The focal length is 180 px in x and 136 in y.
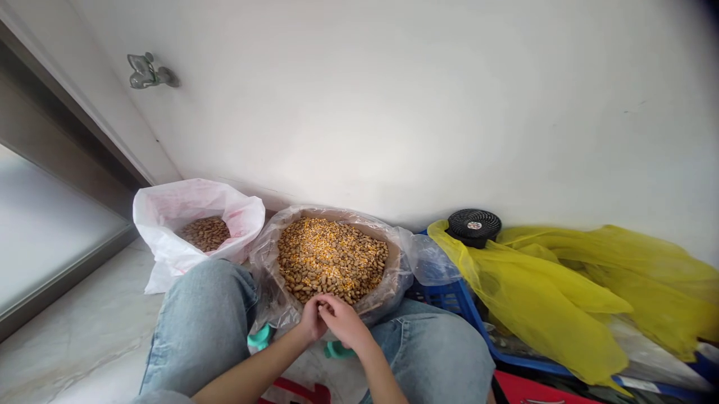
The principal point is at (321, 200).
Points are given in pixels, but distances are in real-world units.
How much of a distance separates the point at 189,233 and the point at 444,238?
3.271 ft

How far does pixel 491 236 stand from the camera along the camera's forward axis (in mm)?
612

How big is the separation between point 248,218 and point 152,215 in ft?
0.84

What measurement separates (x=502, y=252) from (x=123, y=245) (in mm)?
1377

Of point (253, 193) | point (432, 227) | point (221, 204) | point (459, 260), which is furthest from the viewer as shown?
point (253, 193)

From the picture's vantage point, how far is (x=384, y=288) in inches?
21.27

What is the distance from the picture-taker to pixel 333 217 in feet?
2.50

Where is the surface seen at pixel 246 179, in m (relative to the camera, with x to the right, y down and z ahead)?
(-0.308, -0.114, 0.731)

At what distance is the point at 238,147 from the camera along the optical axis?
611 mm

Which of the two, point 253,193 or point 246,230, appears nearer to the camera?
point 246,230

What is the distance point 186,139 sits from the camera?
1.968ft

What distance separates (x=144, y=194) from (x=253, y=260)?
38.8cm

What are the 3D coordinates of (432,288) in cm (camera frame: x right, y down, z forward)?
(35.5, 37.5, 56.4)

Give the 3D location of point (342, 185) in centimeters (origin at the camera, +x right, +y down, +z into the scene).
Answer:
(7.8, -7.3, 64.8)

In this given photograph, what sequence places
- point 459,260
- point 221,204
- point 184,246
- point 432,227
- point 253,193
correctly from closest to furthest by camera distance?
1. point 184,246
2. point 459,260
3. point 432,227
4. point 221,204
5. point 253,193

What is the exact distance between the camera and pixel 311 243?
0.66 metres

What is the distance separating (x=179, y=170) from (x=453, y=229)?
1101 millimetres

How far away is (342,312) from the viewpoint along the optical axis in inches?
13.04

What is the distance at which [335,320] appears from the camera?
31.5 cm

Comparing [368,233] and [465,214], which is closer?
[465,214]

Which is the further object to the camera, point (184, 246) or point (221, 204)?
point (221, 204)

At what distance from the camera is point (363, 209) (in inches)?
28.81

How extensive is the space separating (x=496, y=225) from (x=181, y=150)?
115.1 cm
